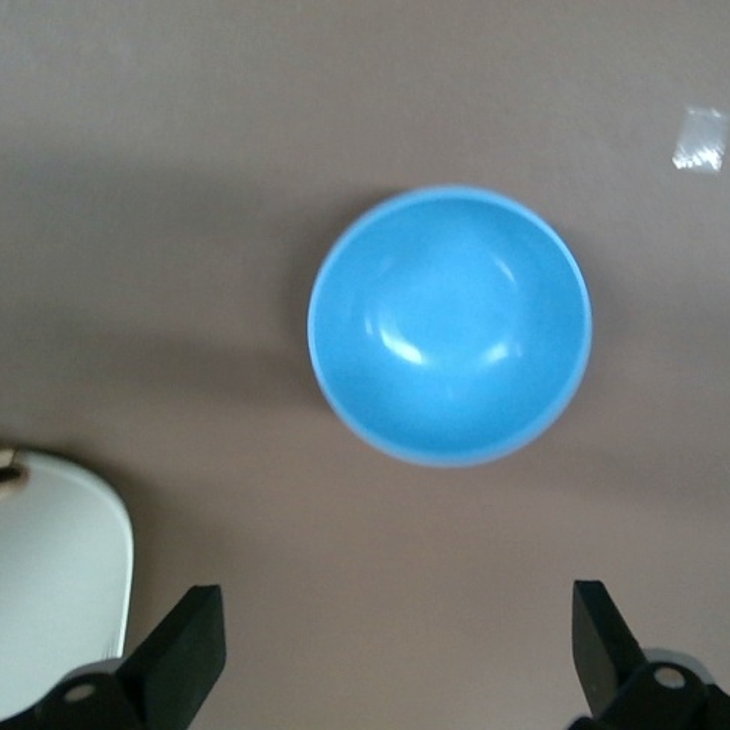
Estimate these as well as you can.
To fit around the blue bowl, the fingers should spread 5.3 inches.
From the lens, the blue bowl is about 13.1 inches away.
